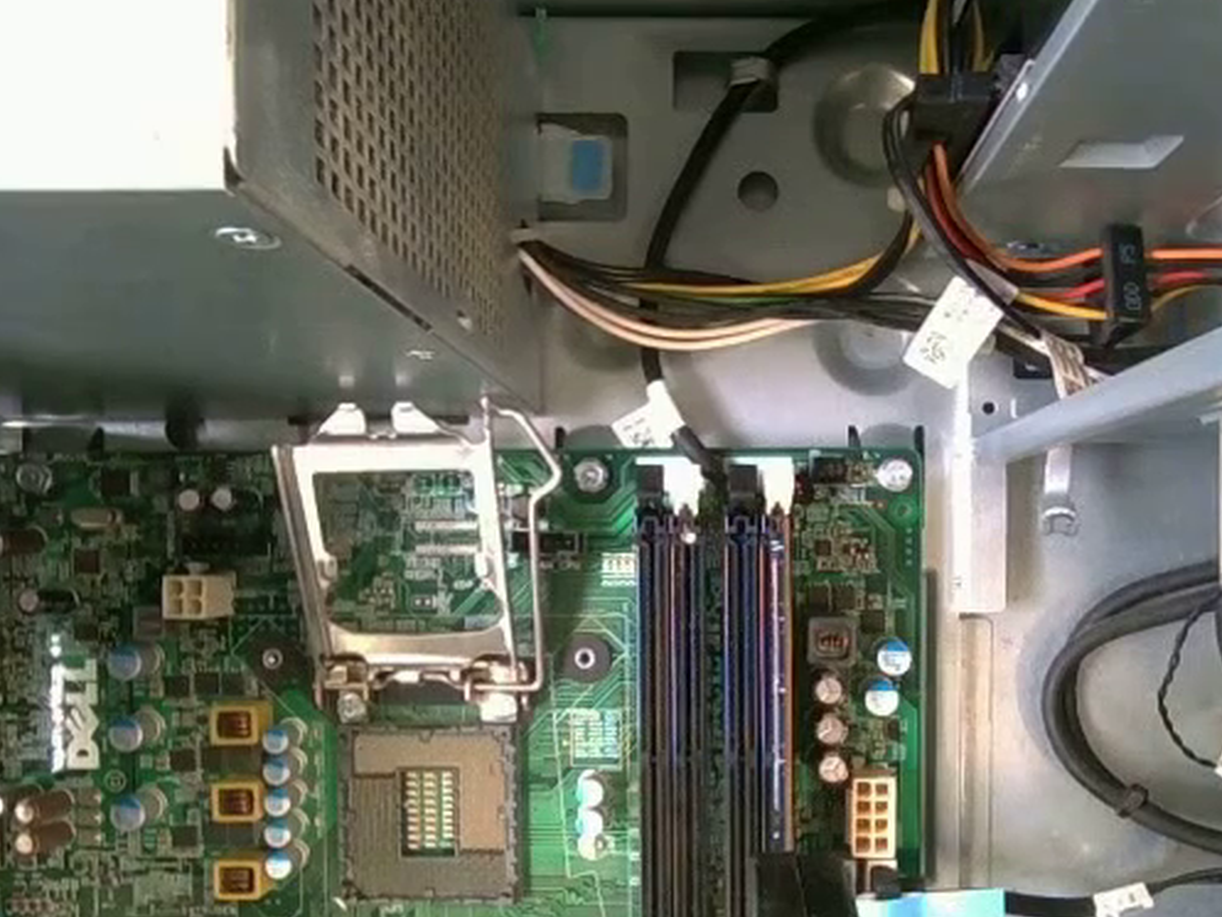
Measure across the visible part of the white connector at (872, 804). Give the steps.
Real span ≈ 2.0 cm
Edge pixels: (872, 775), (872, 859)
Span in pixels = 859 − 775 = 84 px
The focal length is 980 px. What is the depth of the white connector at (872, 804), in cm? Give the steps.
Depth = focal length × real span / span in pixels = 980 × 2.0 / 84 = 23.3 cm
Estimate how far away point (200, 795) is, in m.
0.23
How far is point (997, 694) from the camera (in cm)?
24.8
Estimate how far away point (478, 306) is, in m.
0.18
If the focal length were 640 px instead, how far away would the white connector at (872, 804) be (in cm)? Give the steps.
Depth = focal length × real span / span in pixels = 640 × 2.0 / 84 = 15.2 cm
